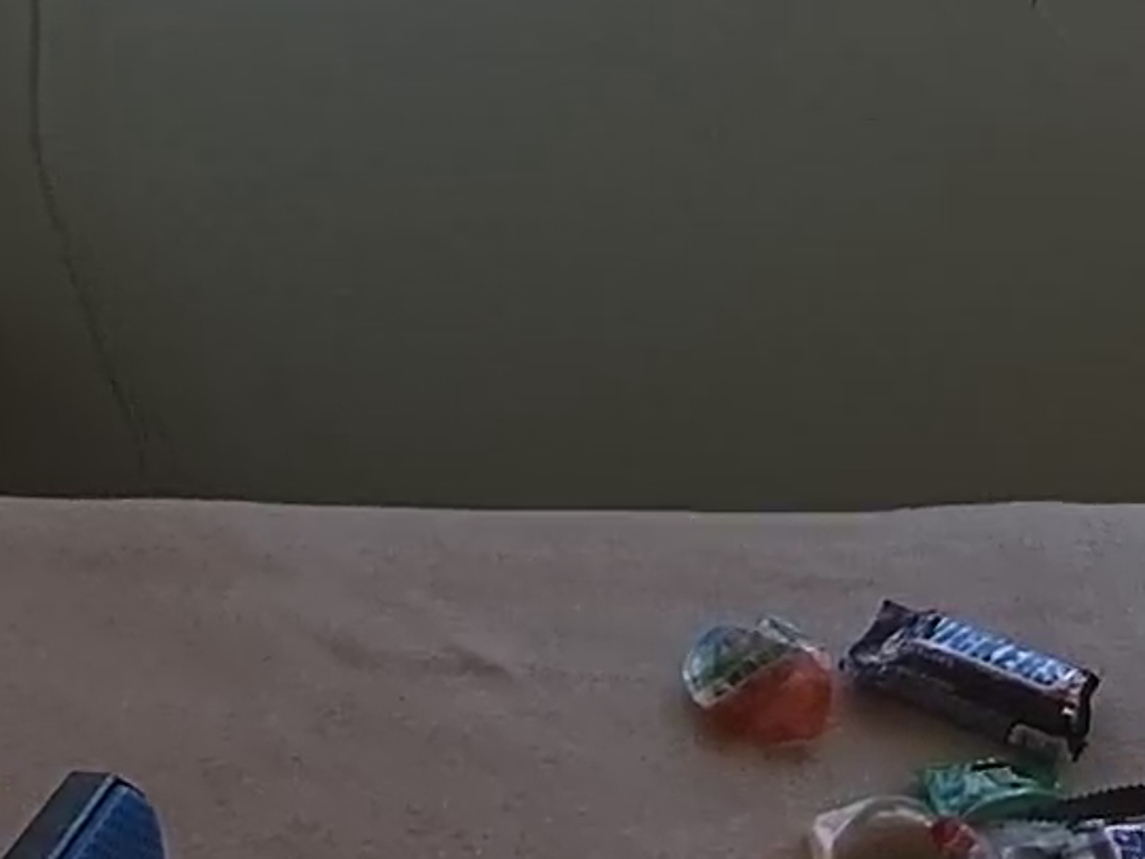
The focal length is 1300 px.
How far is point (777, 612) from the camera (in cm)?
40.4
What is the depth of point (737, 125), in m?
0.765
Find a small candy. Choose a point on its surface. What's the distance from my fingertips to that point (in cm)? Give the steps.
Where the fingertips would meet: pixel (662, 758), depth ≈ 13.1 cm
Small candy: pixel (754, 678), depth ≈ 36.0 cm
Ahead = object depth − fingertip depth = 36.0 − 13.1 = 22.9 cm
Right of the fingertips ≈ 2.5 cm
Down from the fingertips ≈ 3.8 cm
Distance = √(ahead² + right² + down²) = √(22.9² + 2.5² + 3.8²) = 23.3 cm
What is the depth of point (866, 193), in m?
0.800
